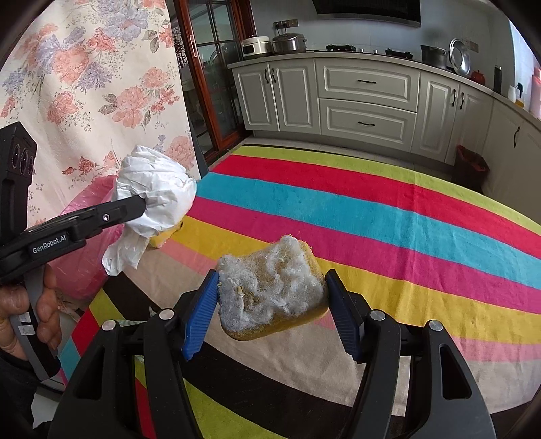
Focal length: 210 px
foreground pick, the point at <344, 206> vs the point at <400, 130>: The point at <344, 206>.
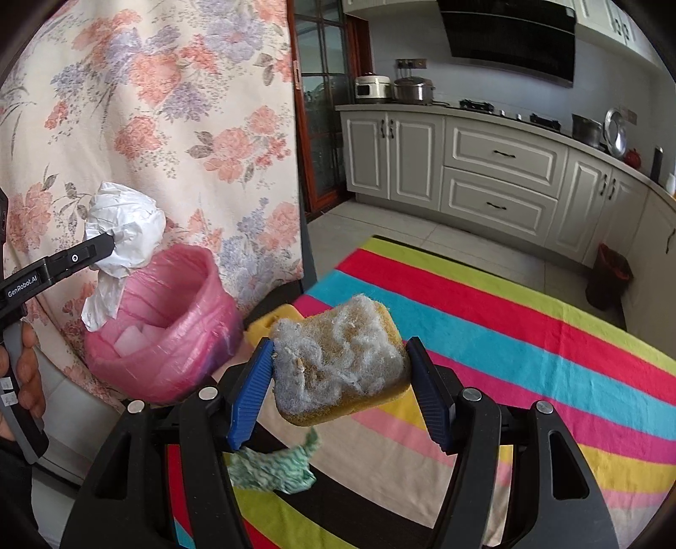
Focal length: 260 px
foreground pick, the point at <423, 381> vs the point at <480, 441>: The point at <480, 441>.
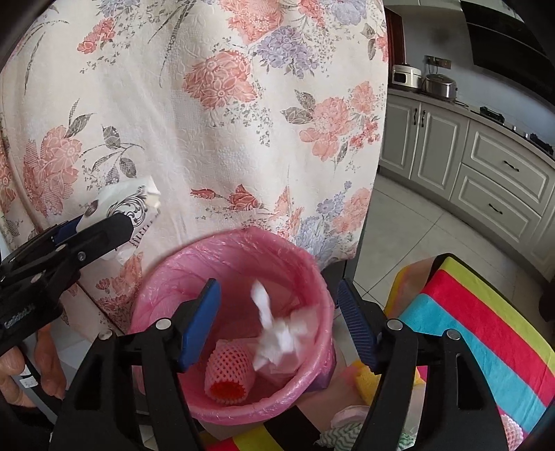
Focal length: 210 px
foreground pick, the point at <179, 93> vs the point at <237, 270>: The point at <179, 93>.
